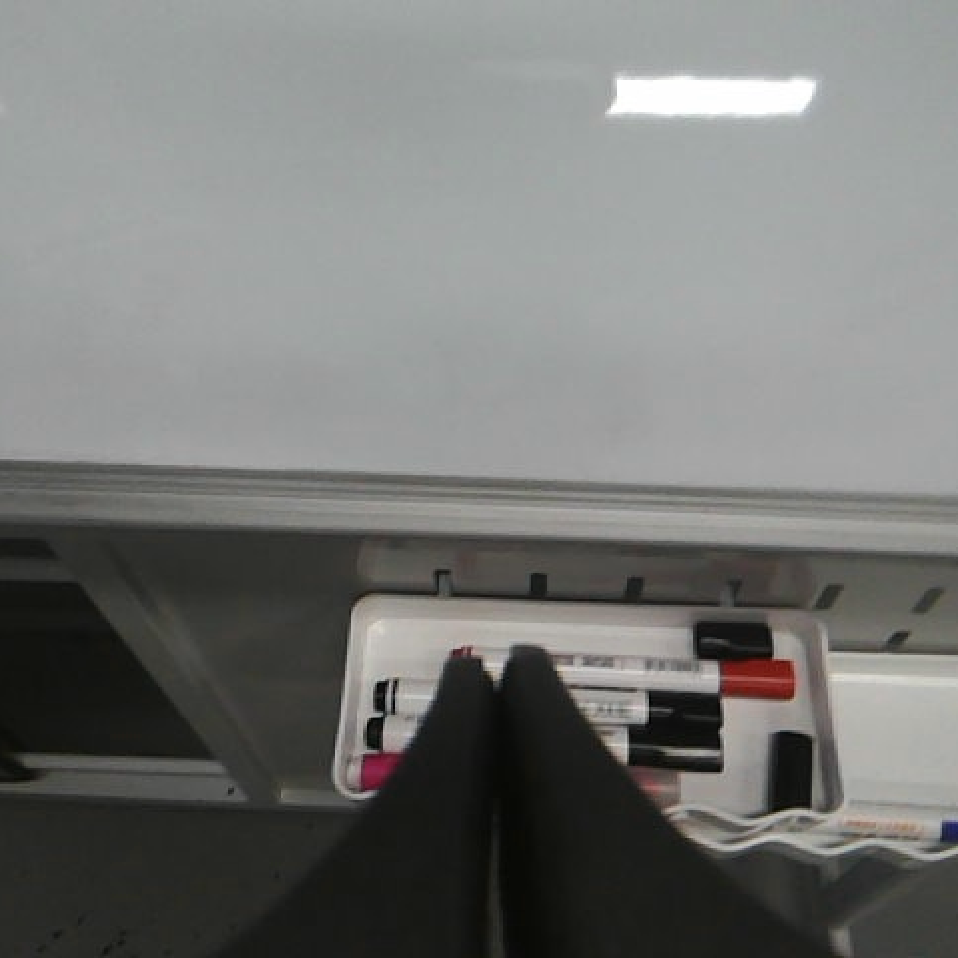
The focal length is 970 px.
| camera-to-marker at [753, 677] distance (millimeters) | 407 |
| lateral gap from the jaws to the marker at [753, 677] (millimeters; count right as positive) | +108 |
